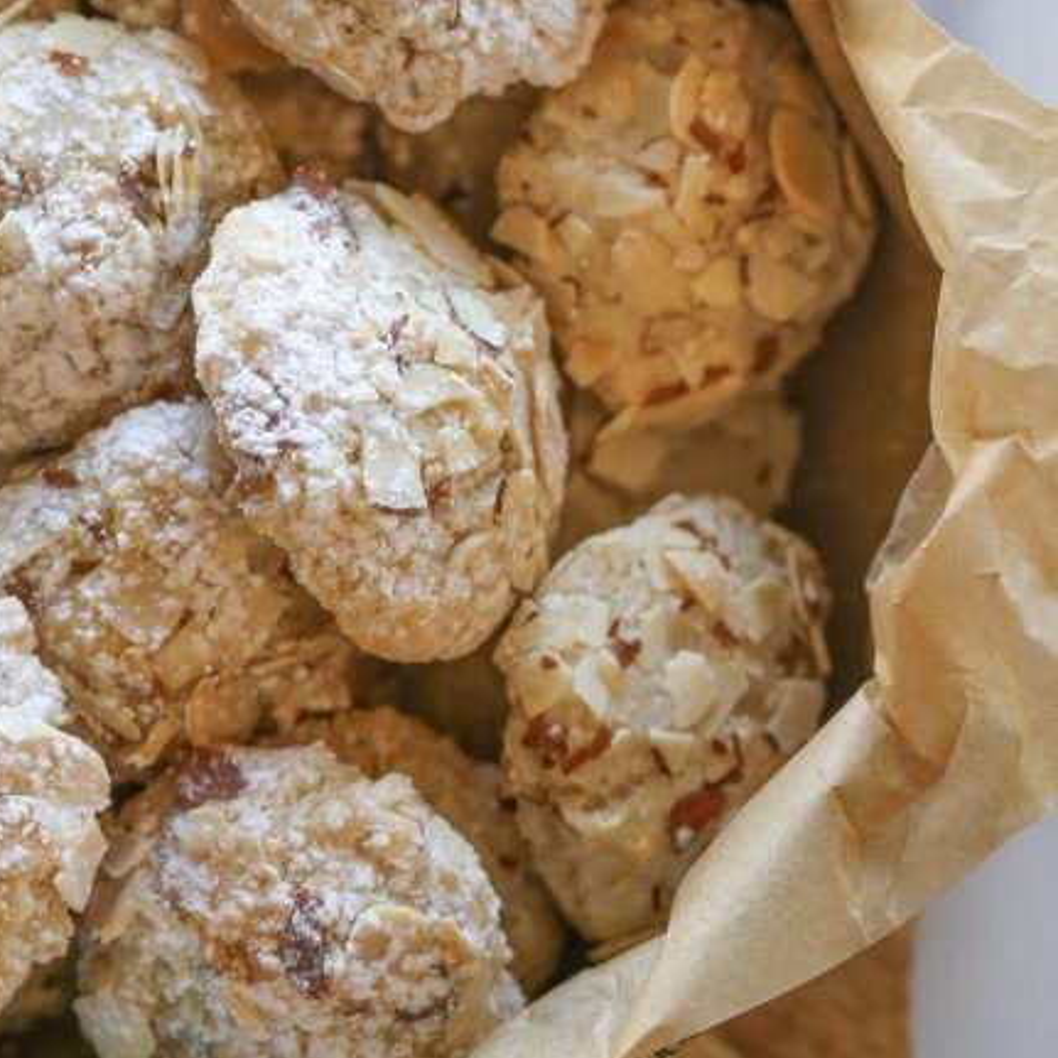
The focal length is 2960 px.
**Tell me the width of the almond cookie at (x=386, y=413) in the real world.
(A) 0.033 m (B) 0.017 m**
A

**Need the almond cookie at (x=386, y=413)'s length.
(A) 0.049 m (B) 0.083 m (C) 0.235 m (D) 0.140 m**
A

